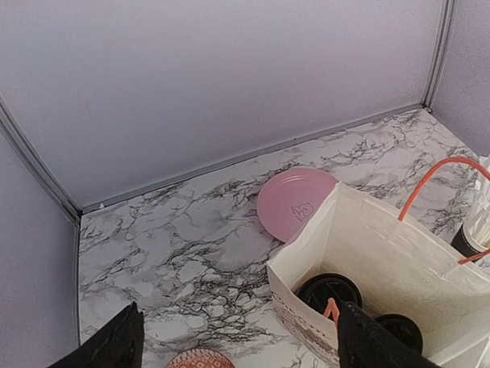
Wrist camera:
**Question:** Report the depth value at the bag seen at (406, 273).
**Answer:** 25.1 centimetres.

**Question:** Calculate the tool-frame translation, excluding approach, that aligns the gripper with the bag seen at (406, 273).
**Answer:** Right: 18.7 centimetres, down: 11.2 centimetres.

